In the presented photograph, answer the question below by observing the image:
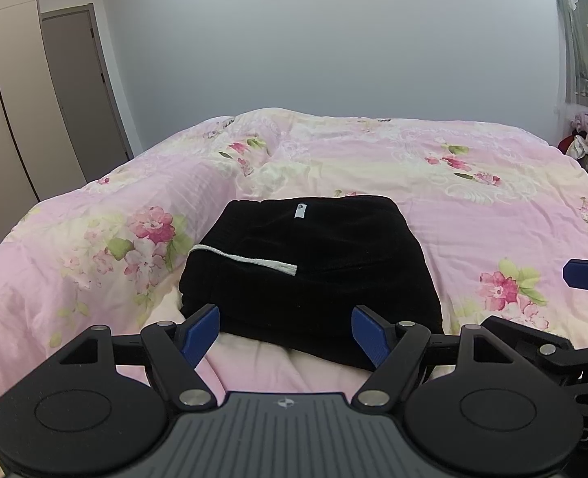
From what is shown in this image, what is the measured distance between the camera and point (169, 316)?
15.61 inches

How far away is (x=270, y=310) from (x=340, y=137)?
25.98 inches

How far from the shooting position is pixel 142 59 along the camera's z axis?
2.397 meters

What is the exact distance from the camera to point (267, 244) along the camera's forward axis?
1.385ft

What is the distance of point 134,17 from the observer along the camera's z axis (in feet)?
6.933

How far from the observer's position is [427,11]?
1.381 m

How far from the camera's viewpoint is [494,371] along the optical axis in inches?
2.46

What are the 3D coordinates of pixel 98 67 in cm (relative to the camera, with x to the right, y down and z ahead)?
(-203.9, -180.5, 234.3)

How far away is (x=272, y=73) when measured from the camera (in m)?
2.076

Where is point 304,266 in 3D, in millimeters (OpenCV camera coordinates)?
(14, 34, 389)

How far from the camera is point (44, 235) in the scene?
0.366 meters

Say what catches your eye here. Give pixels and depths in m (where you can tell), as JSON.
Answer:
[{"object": "green curtain", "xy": [585, 39]}, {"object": "pink floral bedspread", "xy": [467, 210], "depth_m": 0.522}]

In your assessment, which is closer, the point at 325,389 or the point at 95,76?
the point at 325,389

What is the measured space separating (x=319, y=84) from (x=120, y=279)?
202.4 cm

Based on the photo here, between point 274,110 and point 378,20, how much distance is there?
4.136 feet

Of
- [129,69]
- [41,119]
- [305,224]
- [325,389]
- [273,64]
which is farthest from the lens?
[129,69]

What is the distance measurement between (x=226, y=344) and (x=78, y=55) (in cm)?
331.6

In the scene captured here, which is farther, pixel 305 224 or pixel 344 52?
pixel 344 52
